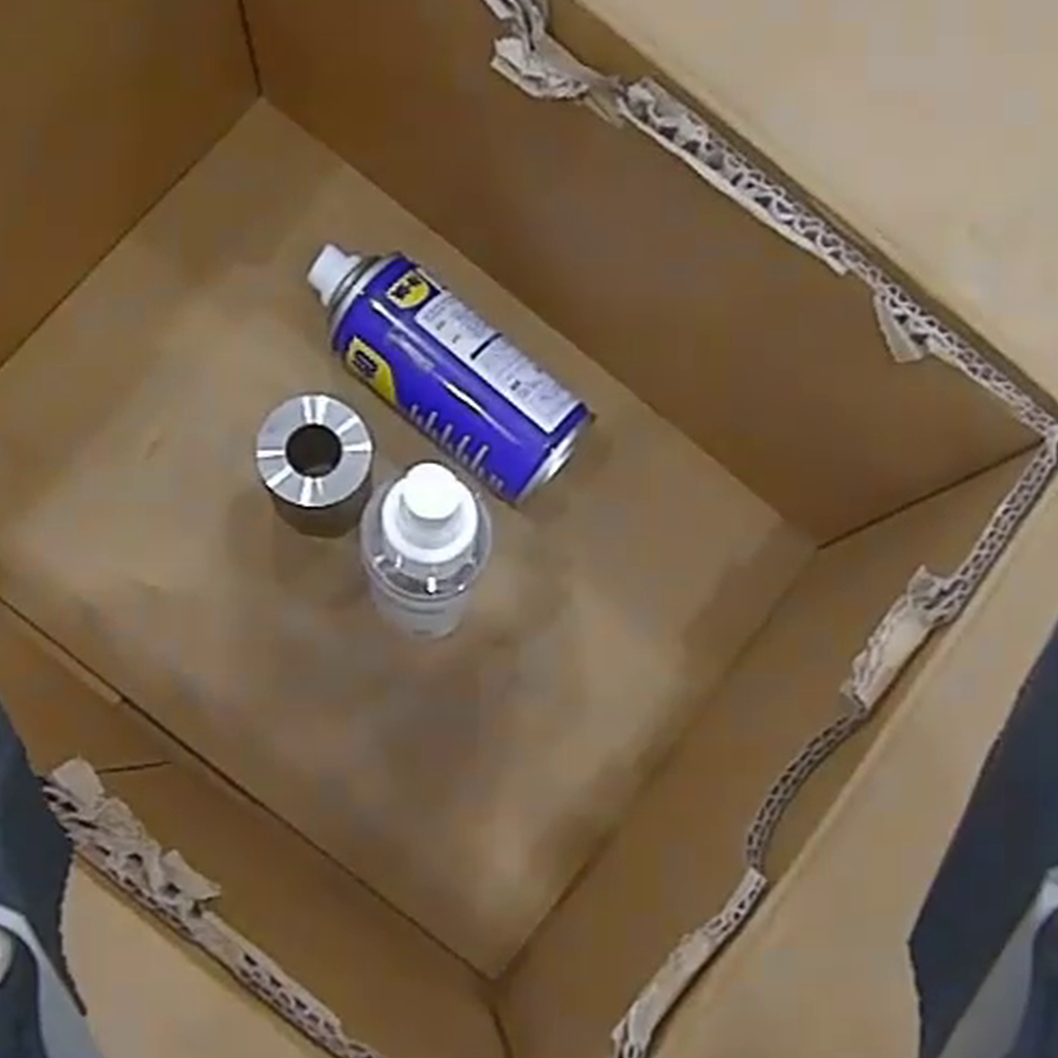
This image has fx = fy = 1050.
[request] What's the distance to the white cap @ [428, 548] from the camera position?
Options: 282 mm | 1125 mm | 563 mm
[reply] 282 mm
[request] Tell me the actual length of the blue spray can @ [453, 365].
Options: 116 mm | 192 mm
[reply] 116 mm
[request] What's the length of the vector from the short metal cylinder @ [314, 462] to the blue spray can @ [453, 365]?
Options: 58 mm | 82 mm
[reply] 58 mm
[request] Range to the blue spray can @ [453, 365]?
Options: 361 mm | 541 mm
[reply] 361 mm
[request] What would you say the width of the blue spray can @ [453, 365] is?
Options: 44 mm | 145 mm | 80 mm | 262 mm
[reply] 44 mm
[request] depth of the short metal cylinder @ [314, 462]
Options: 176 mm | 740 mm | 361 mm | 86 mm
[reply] 361 mm
